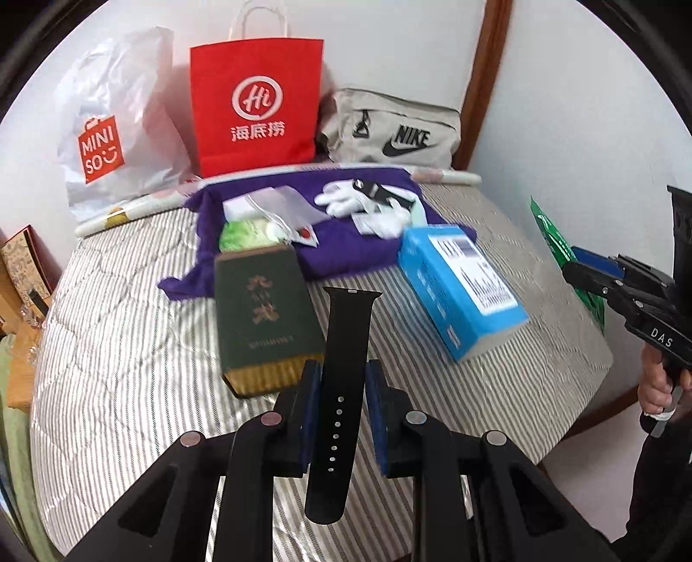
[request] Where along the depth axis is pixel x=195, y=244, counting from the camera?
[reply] 32.3 cm
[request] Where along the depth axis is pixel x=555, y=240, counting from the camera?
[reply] 15.6 cm
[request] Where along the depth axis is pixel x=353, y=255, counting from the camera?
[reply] 29.8 cm
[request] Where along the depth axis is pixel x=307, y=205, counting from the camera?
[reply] 36.6 cm
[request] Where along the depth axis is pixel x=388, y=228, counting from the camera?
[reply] 32.2 cm
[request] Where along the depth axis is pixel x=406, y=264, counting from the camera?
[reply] 32.0 cm
